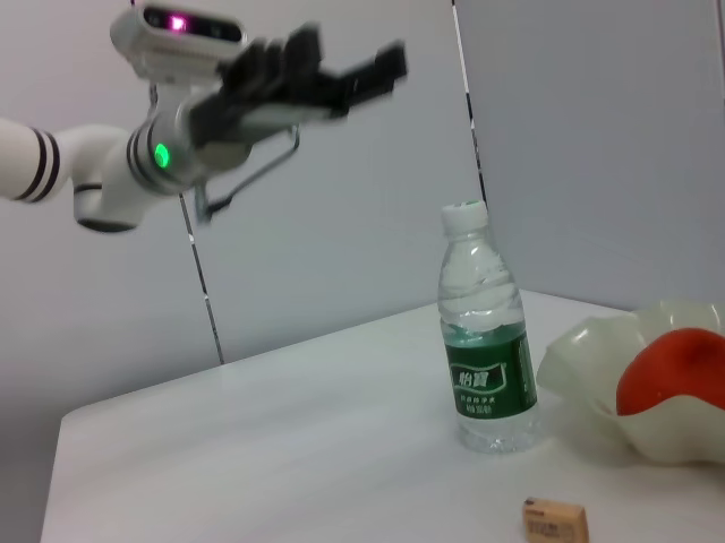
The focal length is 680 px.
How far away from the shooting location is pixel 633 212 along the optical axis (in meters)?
0.72

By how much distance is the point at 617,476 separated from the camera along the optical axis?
17.07 inches

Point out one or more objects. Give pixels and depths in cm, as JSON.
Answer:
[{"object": "bottle", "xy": [491, 338], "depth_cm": 47.5}, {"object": "orange", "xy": [673, 379], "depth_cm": 43.3}, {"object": "fruit plate", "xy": [577, 361], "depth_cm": 53.6}, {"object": "eraser", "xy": [554, 520], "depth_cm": 36.9}]

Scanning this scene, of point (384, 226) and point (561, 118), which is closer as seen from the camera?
point (561, 118)

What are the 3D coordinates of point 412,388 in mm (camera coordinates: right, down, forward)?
(41, 111, 654)

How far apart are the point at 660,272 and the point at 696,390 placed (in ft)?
1.00

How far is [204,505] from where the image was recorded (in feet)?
1.66

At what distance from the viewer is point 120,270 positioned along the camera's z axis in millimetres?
830

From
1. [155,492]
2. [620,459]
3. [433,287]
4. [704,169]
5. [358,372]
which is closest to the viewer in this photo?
[620,459]

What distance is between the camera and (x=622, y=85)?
0.69 meters

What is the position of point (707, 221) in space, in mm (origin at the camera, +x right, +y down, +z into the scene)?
(311, -48, 639)

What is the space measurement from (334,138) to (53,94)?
33.0cm

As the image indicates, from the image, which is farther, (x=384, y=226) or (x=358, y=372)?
(x=384, y=226)

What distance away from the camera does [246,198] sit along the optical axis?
2.840ft

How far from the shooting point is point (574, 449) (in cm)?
48.0

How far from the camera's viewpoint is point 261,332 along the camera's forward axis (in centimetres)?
89.6

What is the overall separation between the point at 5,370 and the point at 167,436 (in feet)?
0.88

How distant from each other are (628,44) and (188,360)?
2.022 feet
